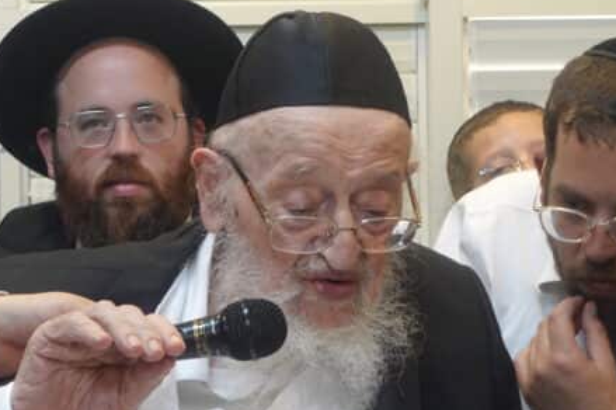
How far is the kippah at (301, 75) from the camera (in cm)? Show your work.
Endpoints: (216, 113), (410, 113)
True span ≈ 16.5 cm
Span in the image = 410 - 216 = 194 px
Focal length ≈ 1950 px
Depth = focal length · true span / span in the image = 1950 · 16.5 / 194 = 165.9 cm
